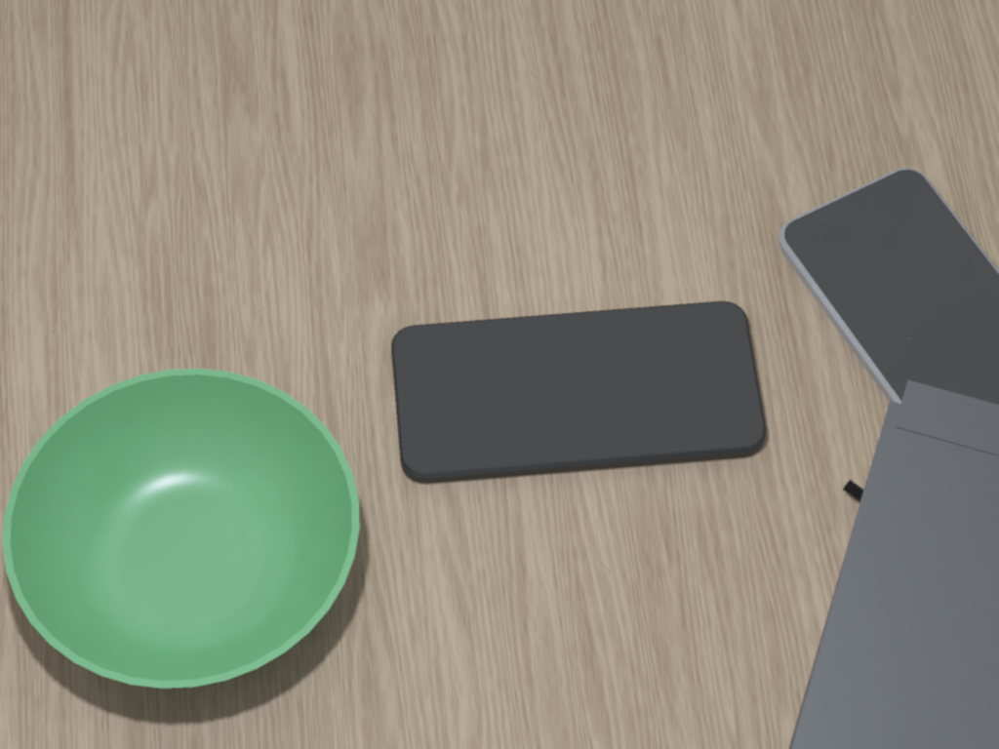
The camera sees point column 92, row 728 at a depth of 0.97m.
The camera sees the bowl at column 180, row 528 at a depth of 1.01m.
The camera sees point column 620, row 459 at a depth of 1.03m.
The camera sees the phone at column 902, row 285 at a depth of 1.07m.
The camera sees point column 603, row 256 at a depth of 1.09m.
